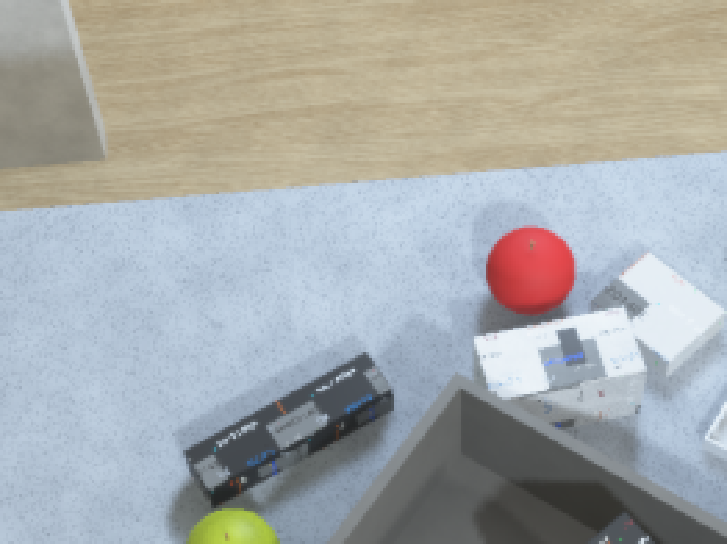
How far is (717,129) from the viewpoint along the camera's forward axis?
275.2 cm

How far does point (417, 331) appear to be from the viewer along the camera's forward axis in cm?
161.8

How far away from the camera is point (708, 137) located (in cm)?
274.4

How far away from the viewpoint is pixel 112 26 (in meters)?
2.937
